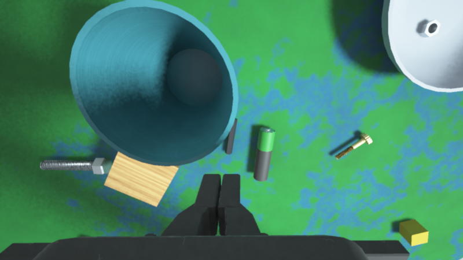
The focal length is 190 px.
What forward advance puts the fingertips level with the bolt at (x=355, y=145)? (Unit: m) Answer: 0.118
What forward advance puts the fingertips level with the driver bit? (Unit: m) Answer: 0.118
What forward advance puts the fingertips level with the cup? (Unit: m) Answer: 0.095
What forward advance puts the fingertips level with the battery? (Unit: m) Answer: 0.108
